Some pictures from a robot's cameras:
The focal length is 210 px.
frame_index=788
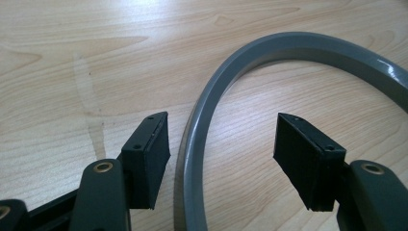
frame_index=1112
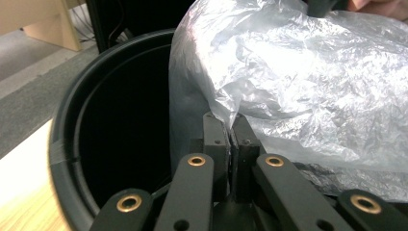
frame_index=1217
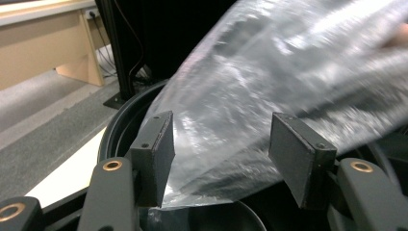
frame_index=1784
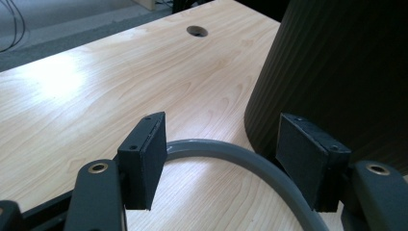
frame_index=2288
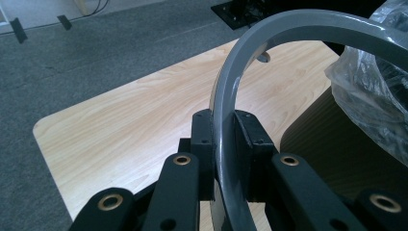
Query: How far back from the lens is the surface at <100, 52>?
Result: 130.4 centimeters
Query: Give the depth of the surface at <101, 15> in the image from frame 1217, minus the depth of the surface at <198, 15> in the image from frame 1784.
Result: 90.4 centimeters
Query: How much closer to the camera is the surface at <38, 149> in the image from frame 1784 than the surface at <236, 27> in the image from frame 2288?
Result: 143.8 centimeters
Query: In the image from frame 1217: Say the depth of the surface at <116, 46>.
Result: 149.8 centimeters
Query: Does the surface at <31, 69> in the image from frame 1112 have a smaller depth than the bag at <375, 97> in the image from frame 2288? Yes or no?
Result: no
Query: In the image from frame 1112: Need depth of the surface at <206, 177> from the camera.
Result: 6.4 centimeters
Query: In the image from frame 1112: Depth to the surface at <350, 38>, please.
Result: 14.3 centimeters
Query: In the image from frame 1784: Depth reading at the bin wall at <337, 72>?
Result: 16.3 centimeters
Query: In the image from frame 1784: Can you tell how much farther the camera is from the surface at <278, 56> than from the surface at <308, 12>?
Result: 4.7 centimeters
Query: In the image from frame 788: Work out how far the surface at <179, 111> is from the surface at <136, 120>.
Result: 2.9 centimeters
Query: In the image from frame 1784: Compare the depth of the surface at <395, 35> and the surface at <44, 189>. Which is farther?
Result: the surface at <44, 189>
